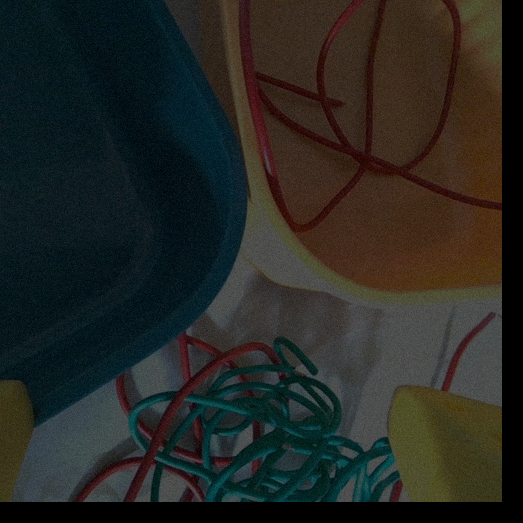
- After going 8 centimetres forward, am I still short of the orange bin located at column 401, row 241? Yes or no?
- yes
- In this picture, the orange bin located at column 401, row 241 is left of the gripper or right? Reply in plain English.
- Relative to my fingers, the orange bin located at column 401, row 241 is on my right.
